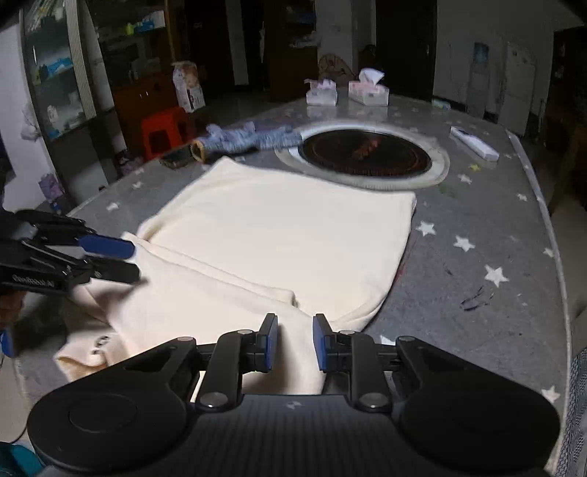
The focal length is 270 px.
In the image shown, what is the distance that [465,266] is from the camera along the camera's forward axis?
0.234 meters

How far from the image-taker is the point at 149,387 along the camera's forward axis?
0.056 meters

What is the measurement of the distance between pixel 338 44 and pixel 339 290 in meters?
4.387

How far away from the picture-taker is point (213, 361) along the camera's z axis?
75mm

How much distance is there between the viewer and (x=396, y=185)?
0.351 m

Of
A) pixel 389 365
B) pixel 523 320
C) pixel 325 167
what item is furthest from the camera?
pixel 325 167

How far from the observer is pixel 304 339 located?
0.502 feet

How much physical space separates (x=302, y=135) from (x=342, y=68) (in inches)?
154.78

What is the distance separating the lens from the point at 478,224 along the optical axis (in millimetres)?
282

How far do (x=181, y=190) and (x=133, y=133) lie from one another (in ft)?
6.331

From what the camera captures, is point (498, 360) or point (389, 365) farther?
point (498, 360)

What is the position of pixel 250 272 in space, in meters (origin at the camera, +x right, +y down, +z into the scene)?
(-0.037, 0.016, 0.236)

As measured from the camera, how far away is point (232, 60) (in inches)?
155.39

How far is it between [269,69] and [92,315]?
4059mm

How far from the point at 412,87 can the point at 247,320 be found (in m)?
4.977

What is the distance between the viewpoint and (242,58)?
152.80 inches

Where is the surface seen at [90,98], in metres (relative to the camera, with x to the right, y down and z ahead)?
(-1.247, -0.953, 1.111)

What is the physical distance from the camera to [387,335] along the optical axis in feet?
0.625

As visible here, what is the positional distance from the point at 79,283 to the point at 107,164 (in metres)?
1.972

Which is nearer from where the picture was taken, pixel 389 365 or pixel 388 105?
pixel 389 365

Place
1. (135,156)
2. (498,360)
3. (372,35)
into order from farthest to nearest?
(372,35)
(135,156)
(498,360)

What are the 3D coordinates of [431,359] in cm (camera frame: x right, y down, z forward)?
(4.3, 3.3, 7.3)

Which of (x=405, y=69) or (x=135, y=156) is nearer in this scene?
(x=135, y=156)
